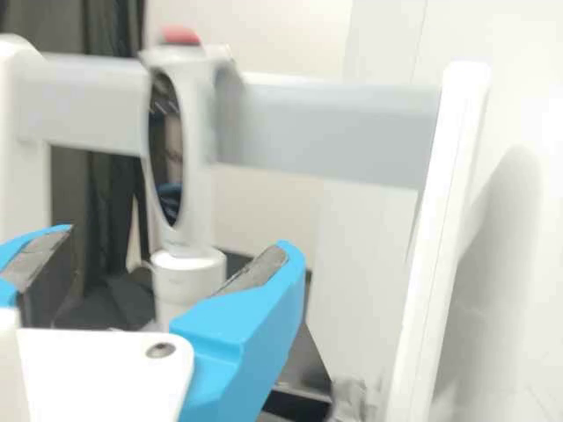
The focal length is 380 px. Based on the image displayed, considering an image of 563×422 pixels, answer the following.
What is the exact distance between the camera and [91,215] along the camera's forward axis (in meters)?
1.16

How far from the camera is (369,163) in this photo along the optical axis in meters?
0.19

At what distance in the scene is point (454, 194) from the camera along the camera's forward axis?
0.18 meters

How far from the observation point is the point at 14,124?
24.2 centimetres

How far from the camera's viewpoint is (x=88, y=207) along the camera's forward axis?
1.14m

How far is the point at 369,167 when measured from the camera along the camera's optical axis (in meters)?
0.19

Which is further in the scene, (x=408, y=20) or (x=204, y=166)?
(x=408, y=20)

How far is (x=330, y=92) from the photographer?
0.20 metres

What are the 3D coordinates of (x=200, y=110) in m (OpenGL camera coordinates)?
(-0.044, 0.052, -0.198)

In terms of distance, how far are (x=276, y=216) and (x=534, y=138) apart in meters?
0.90

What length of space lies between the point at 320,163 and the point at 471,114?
0.07m

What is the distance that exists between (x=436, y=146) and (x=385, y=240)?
0.505 feet

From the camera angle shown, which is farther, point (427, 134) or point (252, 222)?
point (252, 222)

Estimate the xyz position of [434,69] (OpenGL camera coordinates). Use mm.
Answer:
(104, 99, -270)

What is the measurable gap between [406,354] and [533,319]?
68 millimetres

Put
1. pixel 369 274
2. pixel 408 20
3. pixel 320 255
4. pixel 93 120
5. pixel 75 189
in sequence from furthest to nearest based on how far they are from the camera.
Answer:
pixel 75 189 > pixel 320 255 > pixel 369 274 > pixel 408 20 > pixel 93 120

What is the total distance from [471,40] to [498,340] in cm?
17.8

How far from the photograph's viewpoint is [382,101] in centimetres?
19.0

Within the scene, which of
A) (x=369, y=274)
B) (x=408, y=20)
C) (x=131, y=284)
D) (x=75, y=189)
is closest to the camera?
(x=408, y=20)

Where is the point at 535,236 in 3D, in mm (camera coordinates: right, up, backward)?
(126, -13, -195)

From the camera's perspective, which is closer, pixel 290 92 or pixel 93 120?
pixel 290 92

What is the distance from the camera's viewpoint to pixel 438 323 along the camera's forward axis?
186 millimetres

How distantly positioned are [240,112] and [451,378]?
0.22m
